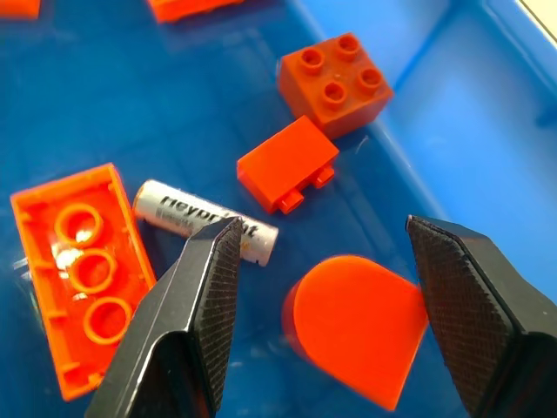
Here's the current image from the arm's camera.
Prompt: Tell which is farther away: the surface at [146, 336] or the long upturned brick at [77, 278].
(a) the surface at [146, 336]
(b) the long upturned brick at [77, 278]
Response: b

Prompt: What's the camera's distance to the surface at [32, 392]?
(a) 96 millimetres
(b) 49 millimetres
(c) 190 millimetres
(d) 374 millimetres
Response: a

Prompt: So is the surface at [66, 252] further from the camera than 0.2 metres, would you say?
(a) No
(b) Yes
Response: a

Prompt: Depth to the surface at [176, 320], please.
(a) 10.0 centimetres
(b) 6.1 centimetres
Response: b

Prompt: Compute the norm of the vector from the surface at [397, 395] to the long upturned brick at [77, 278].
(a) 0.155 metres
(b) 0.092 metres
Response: b

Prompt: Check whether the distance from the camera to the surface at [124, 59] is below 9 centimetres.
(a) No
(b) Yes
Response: a

